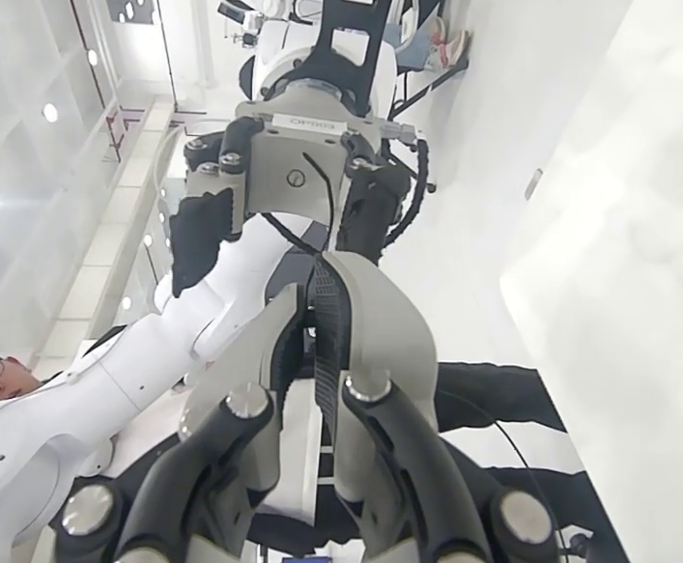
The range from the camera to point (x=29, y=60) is 454.9cm.
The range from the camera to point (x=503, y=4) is 185.0cm.
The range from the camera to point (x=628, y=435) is 33.9cm.
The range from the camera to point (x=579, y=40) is 141.7cm.
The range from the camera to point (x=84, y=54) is 550.4cm.
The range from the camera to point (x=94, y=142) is 564.7cm.
